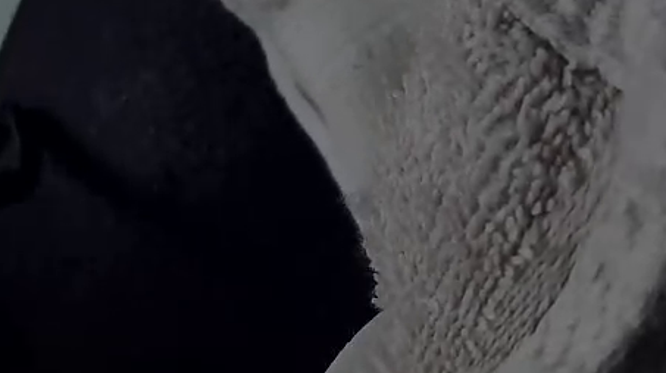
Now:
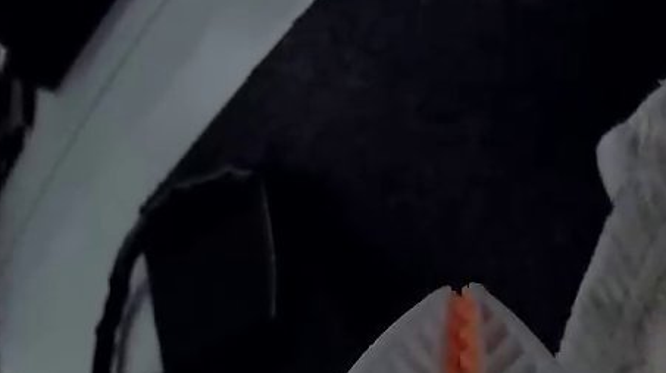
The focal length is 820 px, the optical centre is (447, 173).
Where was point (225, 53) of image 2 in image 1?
out of view
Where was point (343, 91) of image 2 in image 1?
[50, 28]
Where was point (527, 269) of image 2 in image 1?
[154, 79]
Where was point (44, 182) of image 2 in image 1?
out of view
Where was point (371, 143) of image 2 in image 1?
[67, 52]
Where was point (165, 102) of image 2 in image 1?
out of view
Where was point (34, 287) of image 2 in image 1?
out of view
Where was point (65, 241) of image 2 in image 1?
out of view
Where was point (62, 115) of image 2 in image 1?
out of view
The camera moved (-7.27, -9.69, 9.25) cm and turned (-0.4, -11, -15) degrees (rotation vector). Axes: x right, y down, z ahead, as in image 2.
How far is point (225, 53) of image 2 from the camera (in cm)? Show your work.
Same point in image 1: out of view, so can't triangulate
Estimated depth ≈ 45.0 cm
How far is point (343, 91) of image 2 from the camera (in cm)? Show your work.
Same point in image 1: (50, 28)
Lens distortion: too large to triangulate
Estimated depth ≈ 34.8 cm
